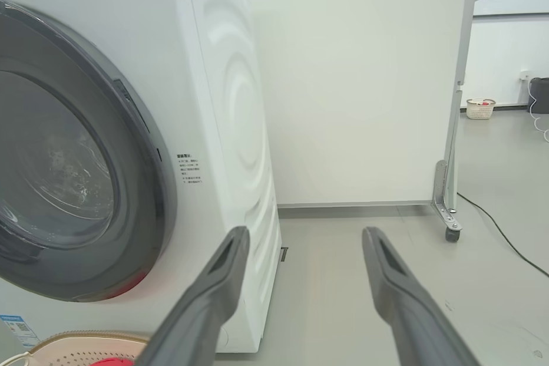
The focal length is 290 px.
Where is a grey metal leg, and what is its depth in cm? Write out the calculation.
Position in the image: (442, 165)
Opposite edges: (436, 165), (452, 241)
Apparent size = √((452 − 436)² + (241 − 165)²) = 78 px
Physical size ≈ 28.0 cm
Distance from the camera = focal length × physical size / apparent size = 290 × 28.0 / 78 = 104.1 cm
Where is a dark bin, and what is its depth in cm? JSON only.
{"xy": [544, 86], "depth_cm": 252.0}
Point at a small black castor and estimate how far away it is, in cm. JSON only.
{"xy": [452, 233], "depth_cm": 93.9}
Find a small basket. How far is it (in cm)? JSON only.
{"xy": [479, 111], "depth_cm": 259.9}
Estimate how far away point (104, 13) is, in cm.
33.5
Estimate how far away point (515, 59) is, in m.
2.642
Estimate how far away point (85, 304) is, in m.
0.577
